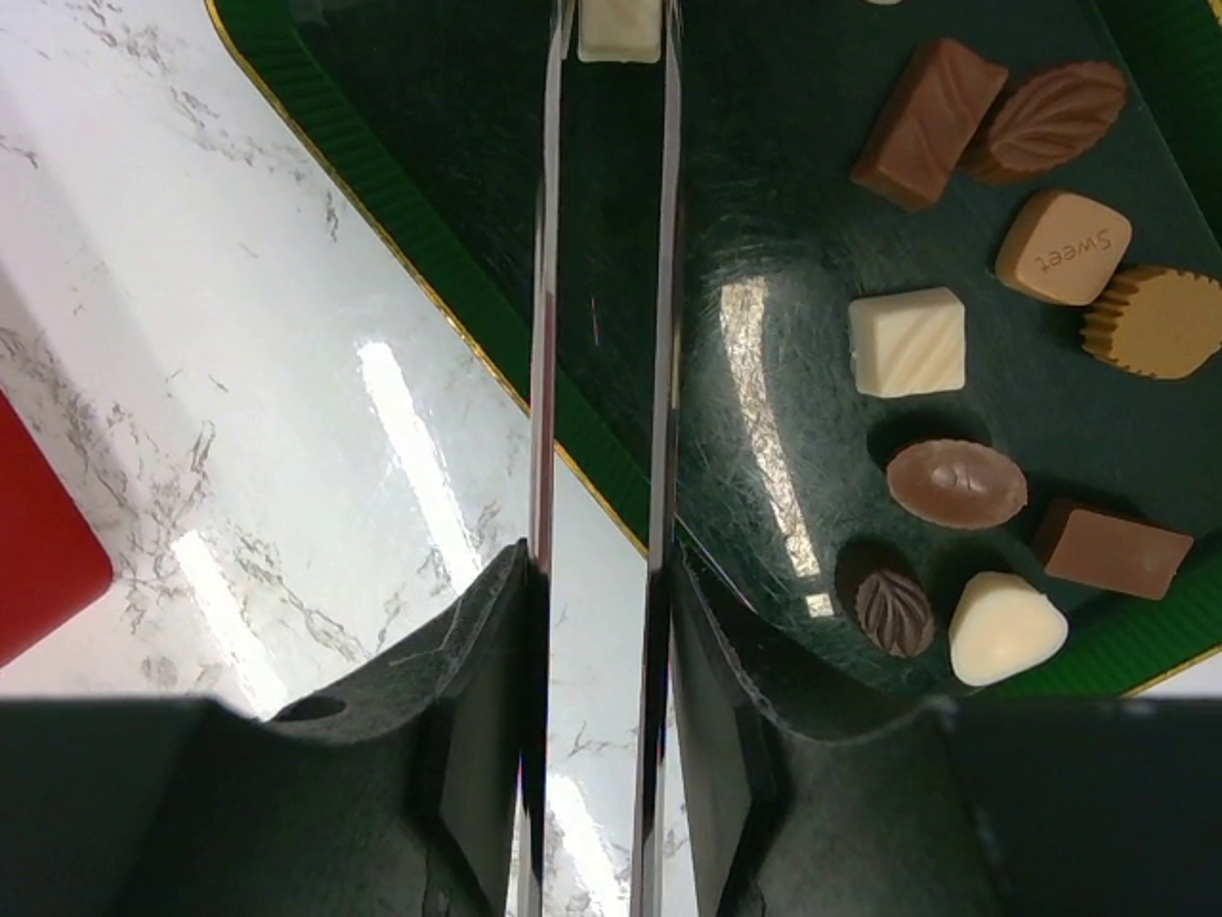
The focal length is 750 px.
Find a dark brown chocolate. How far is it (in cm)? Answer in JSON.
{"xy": [1083, 545], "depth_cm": 20.8}
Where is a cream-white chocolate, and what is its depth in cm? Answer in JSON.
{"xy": [1007, 629], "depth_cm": 21.5}
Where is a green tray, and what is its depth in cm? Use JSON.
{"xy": [443, 90], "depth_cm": 19.5}
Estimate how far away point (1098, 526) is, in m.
0.206
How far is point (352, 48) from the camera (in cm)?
19.3
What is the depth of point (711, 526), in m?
0.231
